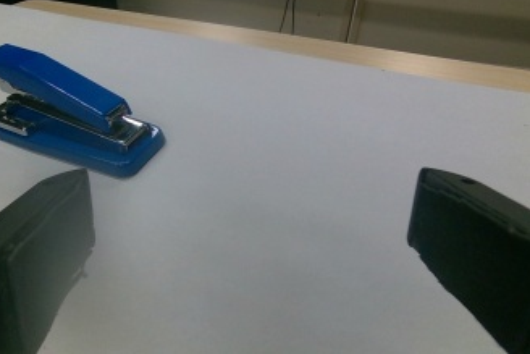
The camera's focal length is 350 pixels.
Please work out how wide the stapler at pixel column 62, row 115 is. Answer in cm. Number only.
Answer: 5.7
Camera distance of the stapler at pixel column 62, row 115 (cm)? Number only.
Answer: 24.0
